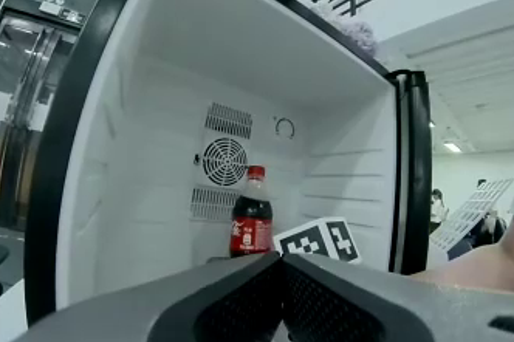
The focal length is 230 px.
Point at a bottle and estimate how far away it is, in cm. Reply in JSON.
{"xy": [248, 215], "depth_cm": 32.5}
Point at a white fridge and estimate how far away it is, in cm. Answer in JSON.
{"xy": [163, 90], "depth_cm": 34.7}
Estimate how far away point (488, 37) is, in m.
1.794
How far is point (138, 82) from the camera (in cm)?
32.3
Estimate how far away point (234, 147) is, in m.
0.413
